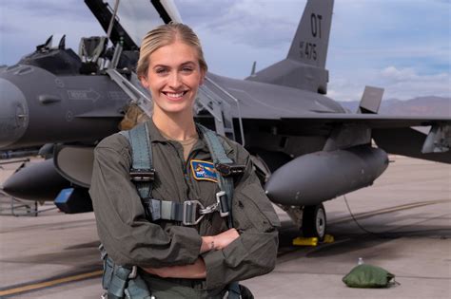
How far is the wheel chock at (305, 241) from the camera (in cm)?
1104.7
